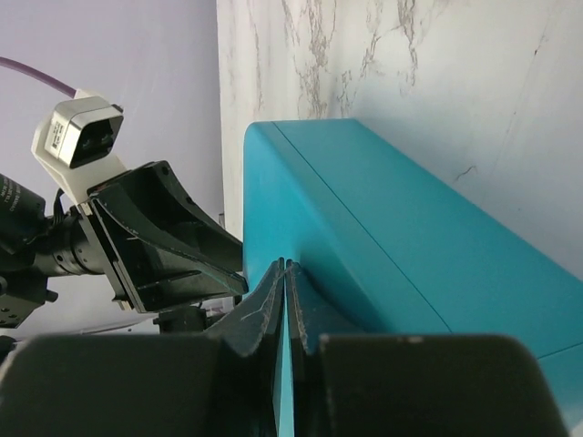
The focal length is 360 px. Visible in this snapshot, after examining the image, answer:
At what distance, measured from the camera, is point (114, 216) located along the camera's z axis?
241 millimetres

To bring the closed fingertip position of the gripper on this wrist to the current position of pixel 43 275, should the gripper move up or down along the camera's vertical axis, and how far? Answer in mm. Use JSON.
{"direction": "down", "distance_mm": 29}

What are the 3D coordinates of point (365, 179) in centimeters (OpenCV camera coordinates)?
(3.2, -1.7, 15.2)

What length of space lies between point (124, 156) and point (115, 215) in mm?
522

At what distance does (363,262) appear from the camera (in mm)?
109

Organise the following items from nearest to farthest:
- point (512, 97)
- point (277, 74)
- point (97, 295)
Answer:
1. point (512, 97)
2. point (277, 74)
3. point (97, 295)

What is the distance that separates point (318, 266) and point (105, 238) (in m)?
0.20

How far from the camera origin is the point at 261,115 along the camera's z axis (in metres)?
0.41

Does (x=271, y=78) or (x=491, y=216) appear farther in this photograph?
(x=271, y=78)

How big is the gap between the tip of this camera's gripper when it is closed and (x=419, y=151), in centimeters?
8.3

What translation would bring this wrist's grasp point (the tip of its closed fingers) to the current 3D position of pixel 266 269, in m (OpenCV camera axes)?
(-0.012, 0.008, 0.057)

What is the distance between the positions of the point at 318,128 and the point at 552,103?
0.366 feet

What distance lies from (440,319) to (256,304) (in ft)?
0.16

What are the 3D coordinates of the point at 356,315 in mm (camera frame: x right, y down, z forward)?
(20, 29, 107)

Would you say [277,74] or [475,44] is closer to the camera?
[475,44]

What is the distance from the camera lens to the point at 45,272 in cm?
30.8

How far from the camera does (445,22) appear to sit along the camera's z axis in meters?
0.14

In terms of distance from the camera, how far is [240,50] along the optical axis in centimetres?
46.1

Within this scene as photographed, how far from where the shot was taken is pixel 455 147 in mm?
145

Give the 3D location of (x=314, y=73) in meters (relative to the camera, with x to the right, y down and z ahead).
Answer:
(0.018, -0.108, 0.262)

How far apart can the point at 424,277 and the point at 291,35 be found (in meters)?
0.26

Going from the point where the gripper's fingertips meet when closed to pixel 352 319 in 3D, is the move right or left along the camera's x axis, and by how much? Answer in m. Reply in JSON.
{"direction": "right", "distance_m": 0.021}

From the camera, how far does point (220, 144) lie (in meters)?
0.76

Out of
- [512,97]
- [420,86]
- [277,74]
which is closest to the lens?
[512,97]

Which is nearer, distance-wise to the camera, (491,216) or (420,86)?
(491,216)

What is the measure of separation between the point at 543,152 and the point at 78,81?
0.71 metres

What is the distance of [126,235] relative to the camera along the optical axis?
0.26 metres
